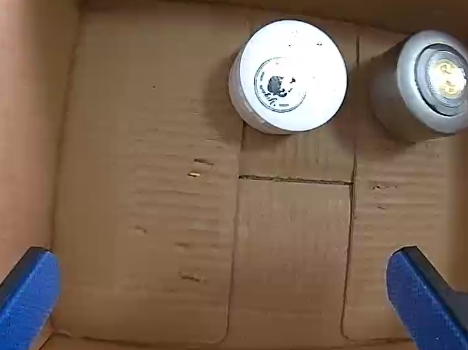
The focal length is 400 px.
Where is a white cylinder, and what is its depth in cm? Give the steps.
Pixel: (289, 73)
Edge pixels: (287, 20), (287, 133)
Size in the image = 133 - 20 = 113 px
True size ~ 6.7 cm
Depth = focal length * true size / size in the image = 400 * 6.7 / 113 = 23.7 cm
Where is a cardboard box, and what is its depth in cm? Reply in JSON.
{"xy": [224, 317], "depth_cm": 24.5}
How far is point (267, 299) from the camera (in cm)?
25.0
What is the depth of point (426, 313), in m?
0.085
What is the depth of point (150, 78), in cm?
25.9
